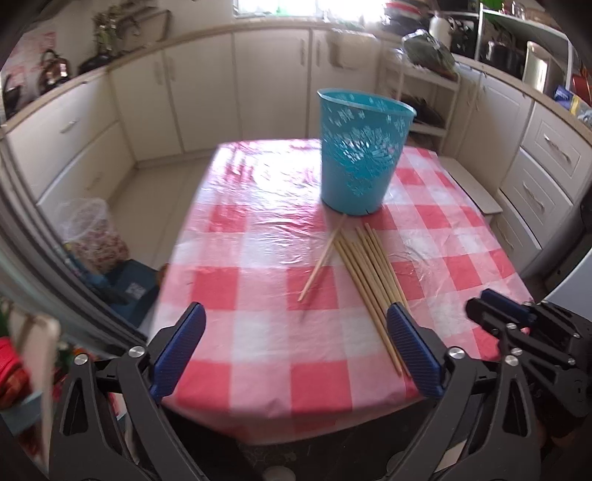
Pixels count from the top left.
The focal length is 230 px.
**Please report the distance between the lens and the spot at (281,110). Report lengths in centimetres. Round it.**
Approximately 107 centimeters.

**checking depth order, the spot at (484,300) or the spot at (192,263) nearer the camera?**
The spot at (484,300) is in front.

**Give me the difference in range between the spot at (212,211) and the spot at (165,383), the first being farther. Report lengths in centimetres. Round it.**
My estimate is 26 centimeters.

